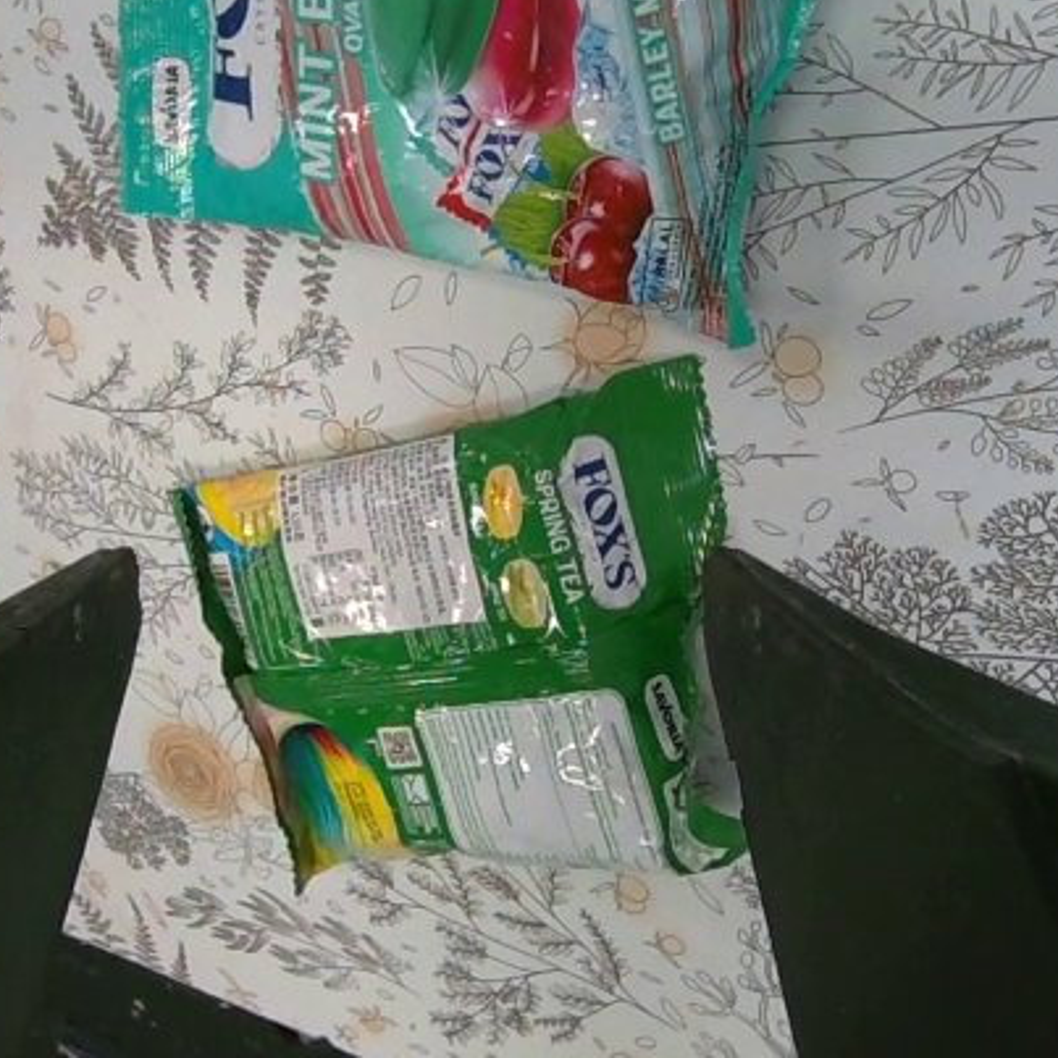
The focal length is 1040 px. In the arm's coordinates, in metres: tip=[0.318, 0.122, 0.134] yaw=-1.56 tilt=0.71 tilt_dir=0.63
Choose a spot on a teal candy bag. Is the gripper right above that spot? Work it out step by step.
Teal candy bag: pixel (473, 32)
Spot straight below the gripper: (637, 385)
Gap right in the picture: about -0.033 m
Gap up in the picture: about 0.079 m
Picture right, in the arm's axes = (cos(yaw), sin(yaw)) = (cos(-1.56), sin(-1.56)) = (0.011, -1.000)
Picture up, in the arm's axes = (-sin(yaw), cos(yaw)) = (1.000, 0.011)
Move = gap right * picture right + gap up * picture up = -0.033 * (0.011, -1.000) + 0.079 * (1.000, 0.011) = (0.079, 0.034) m
Target = tip + move = (0.318, 0.122) + (0.079, 0.034) = (0.397, 0.156) m
Length of the move = sqrt(0.079^2 + 0.034^2) = 0.086 m
Lined up (within 0.02 m)? 0.086 >= 0.02, so no
